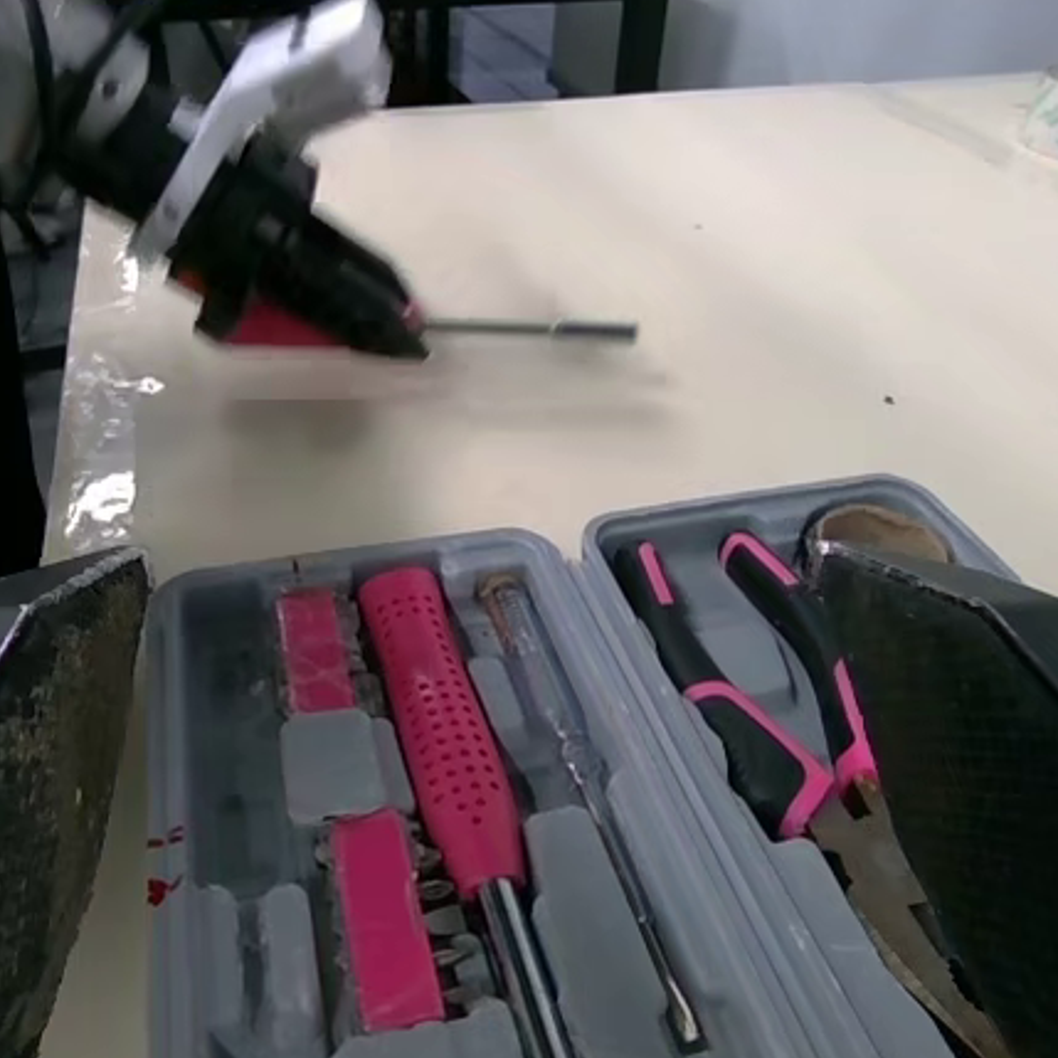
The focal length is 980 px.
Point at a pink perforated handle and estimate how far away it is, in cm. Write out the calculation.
Pixel: (447, 738)
Edges: (403, 743), (483, 718)
Size in pixels = sqrt((483 - 403)**2 + (743 - 718)**2) = 84 px
True size ~ 2.1 cm
Distance = focal length * true size / size in pixels = 980 * 2.1 / 84 = 24.5 cm
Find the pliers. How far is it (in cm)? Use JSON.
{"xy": [787, 787], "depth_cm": 22.3}
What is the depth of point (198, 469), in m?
0.342
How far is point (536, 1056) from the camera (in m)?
0.180
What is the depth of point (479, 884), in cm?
20.7
